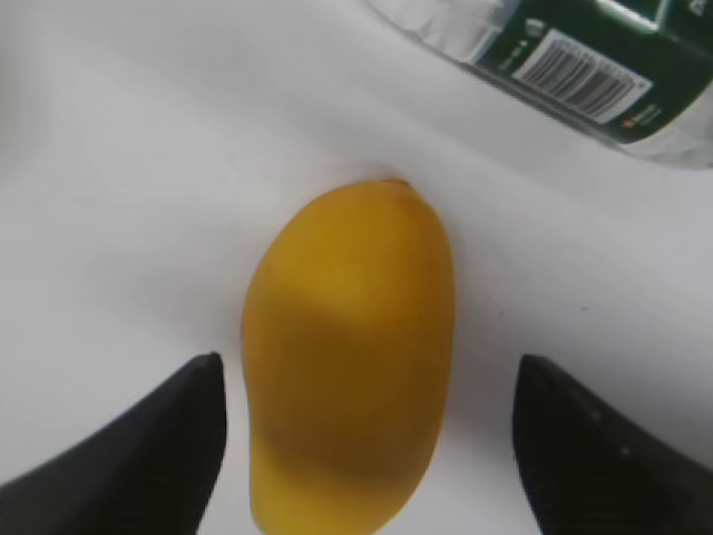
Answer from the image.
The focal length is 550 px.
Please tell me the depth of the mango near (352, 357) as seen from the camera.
~0.15 metres
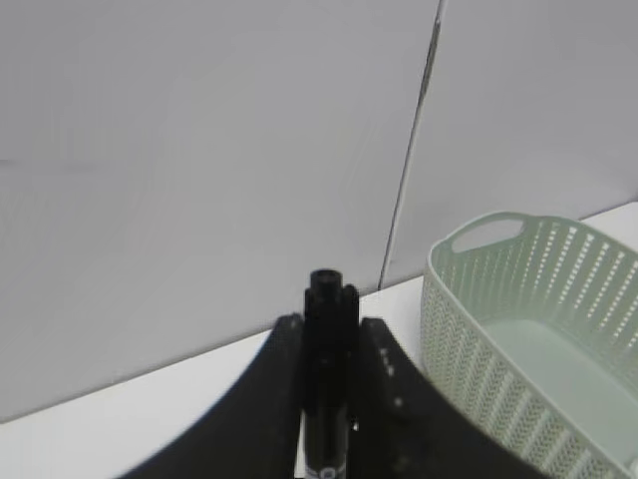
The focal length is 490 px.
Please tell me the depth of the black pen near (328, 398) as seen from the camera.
~0.11 metres
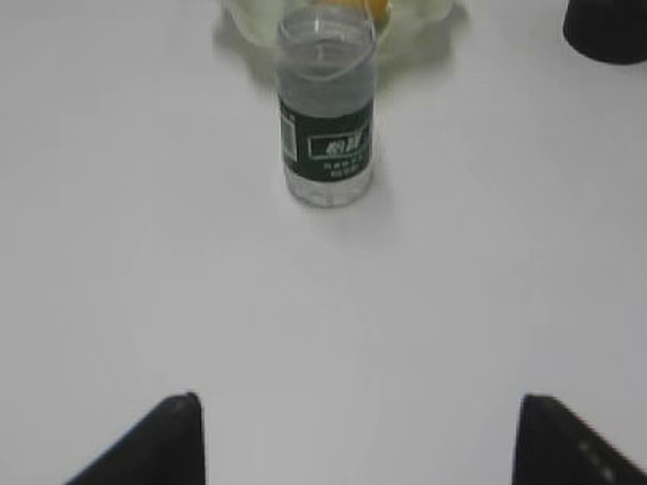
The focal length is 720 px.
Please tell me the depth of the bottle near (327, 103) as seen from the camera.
~0.41 metres
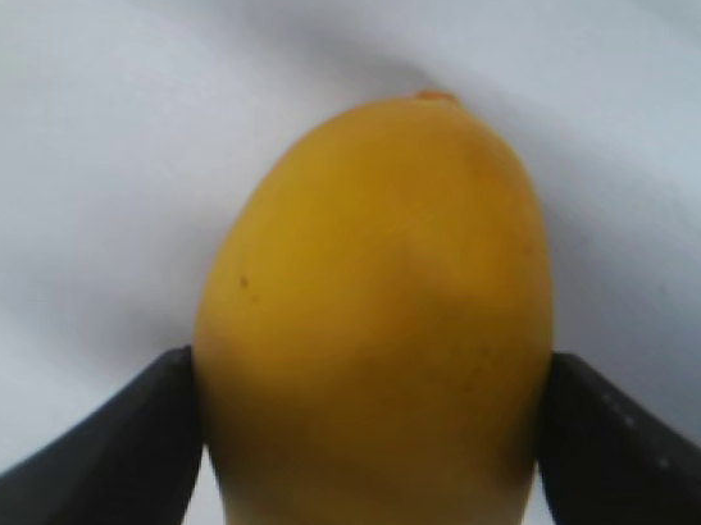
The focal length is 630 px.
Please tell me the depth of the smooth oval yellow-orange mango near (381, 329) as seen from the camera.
~0.09 metres
